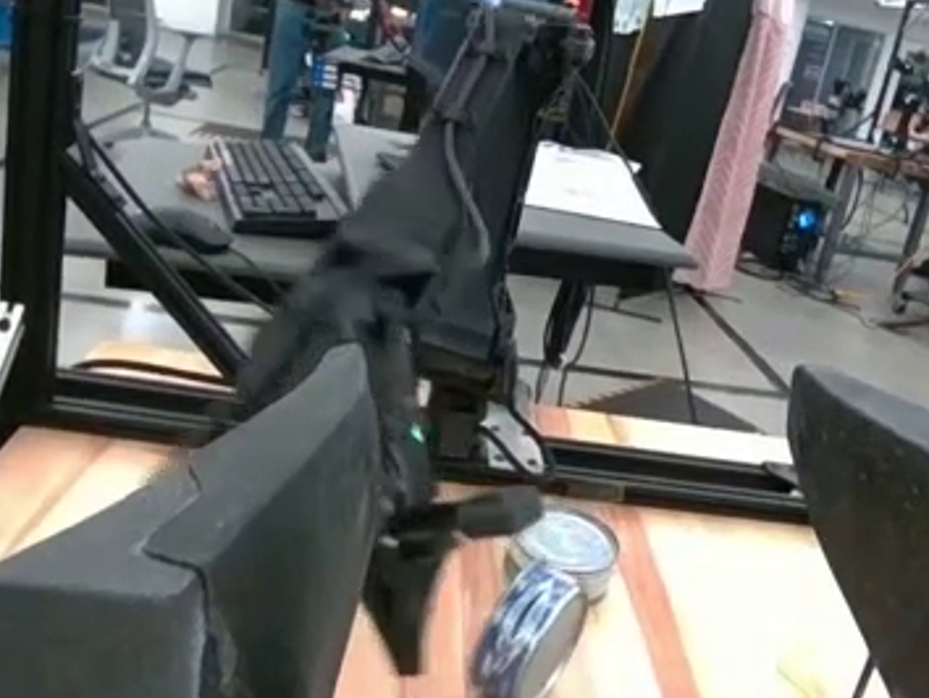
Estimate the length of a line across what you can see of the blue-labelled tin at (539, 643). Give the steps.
Actual size: about 5.5 cm
Endpoints: (492, 618), (568, 659)
Apparent size = sqrt((568 - 492)^2 + (659 - 618)^2) = 86 px
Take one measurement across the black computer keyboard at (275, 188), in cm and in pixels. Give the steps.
Actual size: about 15.6 cm
Endpoints: (219, 188), (329, 188)
Apparent size = 329 - 219 = 110 px
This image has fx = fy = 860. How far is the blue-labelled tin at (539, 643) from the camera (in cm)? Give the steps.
Distance = focal length * actual size / apparent size = 860 * 5.5 / 86 = 55.0 cm
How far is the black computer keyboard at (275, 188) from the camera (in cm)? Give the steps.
Distance = focal length * actual size / apparent size = 860 * 15.6 / 110 = 122.0 cm
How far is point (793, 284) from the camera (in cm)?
522.4
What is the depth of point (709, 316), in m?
4.338
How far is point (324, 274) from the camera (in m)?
0.506
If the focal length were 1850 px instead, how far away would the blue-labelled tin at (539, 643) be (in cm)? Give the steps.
Distance = focal length * actual size / apparent size = 1850 * 5.5 / 86 = 118.3 cm
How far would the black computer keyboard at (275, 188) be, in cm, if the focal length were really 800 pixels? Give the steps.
Distance = focal length * actual size / apparent size = 800 * 15.6 / 110 = 113.5 cm
